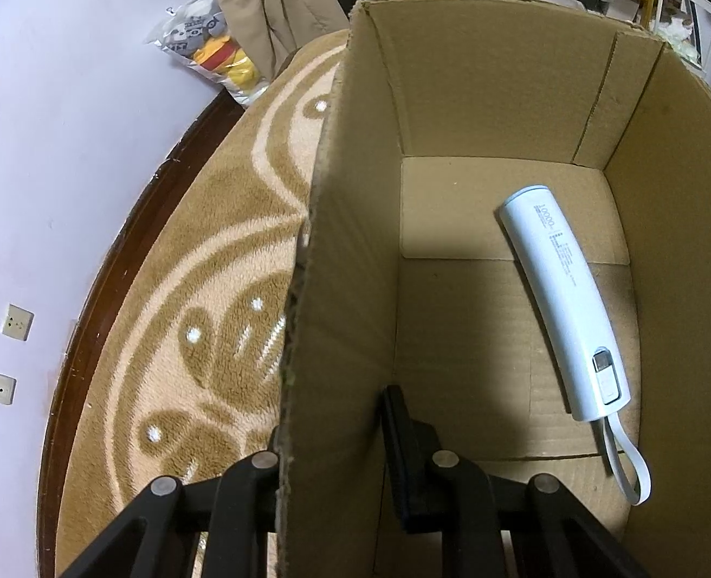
the surface at x=187, y=378 camera range = 18.8 cm
the cardboard box seen at x=493, y=119 camera range = 14.8 cm
the surface at x=484, y=217 camera range = 16.5 cm
the surface at x=466, y=239 camera range = 16.3 cm
the surface at x=114, y=294 camera range = 82.0 cm
